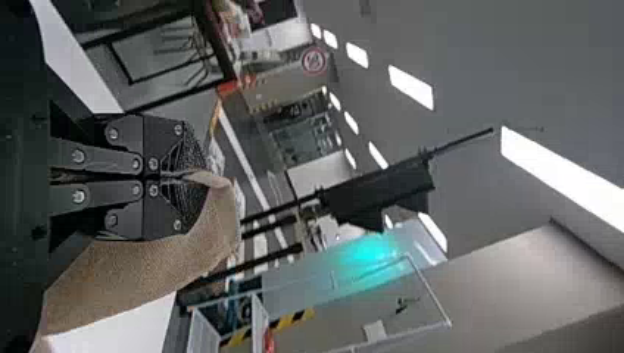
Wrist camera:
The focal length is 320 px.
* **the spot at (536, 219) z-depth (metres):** 2.6
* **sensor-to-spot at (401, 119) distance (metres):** 5.0
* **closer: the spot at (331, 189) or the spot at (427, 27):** spot at (331, 189)
